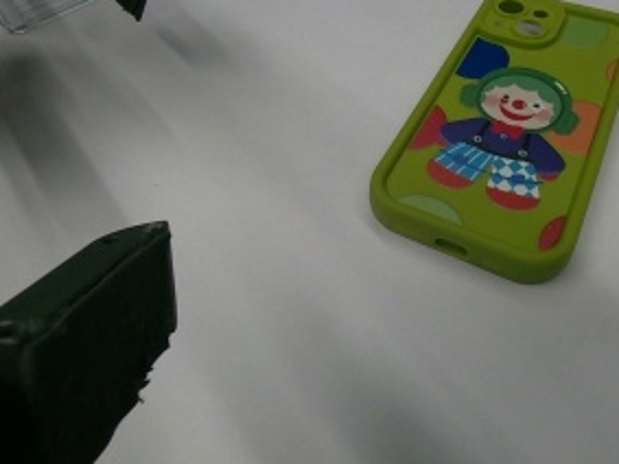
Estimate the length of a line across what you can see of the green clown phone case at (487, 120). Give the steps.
Actual span ≈ 7.3 cm
Opposite edges: (422, 99), (600, 159)
Span in pixels = √((600 − 422)² + (159 − 99)²) = 188 px
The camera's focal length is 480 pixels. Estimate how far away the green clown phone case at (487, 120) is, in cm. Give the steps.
Distance from the camera = focal length × actual span ÷ span in pixels = 480 × 7.3 ÷ 188 = 18.6 cm
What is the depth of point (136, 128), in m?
0.225
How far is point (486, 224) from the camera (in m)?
0.166
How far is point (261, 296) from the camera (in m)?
0.169
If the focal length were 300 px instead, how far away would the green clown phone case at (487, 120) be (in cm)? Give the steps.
Distance from the camera = focal length × actual span ÷ span in pixels = 300 × 7.3 ÷ 188 = 11.6 cm
